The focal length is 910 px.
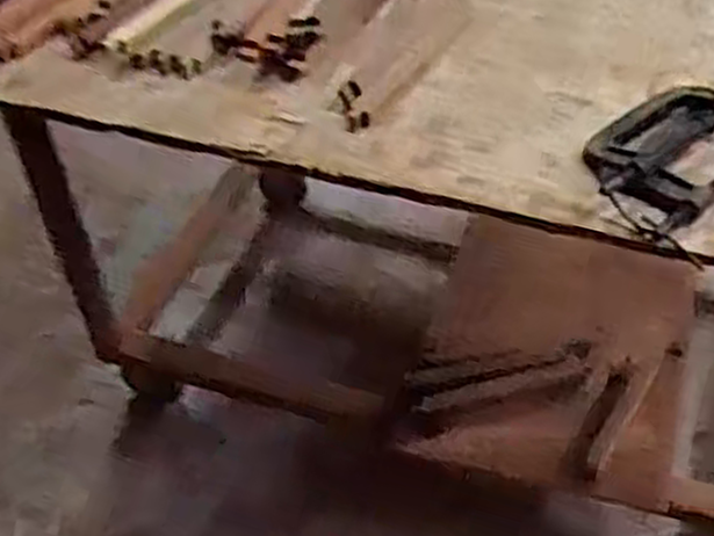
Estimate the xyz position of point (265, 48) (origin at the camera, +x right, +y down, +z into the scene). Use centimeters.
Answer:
(-11.1, -27.3, 122.0)

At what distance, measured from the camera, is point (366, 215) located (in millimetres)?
2239

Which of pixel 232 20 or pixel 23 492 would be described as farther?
pixel 23 492

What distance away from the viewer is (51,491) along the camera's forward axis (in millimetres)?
1664

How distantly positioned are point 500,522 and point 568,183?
2.505 feet

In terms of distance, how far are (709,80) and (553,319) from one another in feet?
1.811

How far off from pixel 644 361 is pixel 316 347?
2.176 feet

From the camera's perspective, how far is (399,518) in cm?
161.1

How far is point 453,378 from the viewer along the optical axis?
1.544 m

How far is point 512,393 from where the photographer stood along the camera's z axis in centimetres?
152.7

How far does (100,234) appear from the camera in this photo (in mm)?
2150

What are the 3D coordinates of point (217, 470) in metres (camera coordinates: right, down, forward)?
(-0.262, 0.389, 1.733)

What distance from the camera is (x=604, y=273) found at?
1.605 meters

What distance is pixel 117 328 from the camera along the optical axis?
5.755ft

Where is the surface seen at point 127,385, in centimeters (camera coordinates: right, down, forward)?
(-43.1, 23.0, 176.6)

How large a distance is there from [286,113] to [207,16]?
17.9 centimetres

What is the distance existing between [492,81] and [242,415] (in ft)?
2.917

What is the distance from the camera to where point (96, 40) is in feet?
4.158

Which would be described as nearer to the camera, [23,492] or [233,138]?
[233,138]

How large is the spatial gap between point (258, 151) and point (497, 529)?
816mm
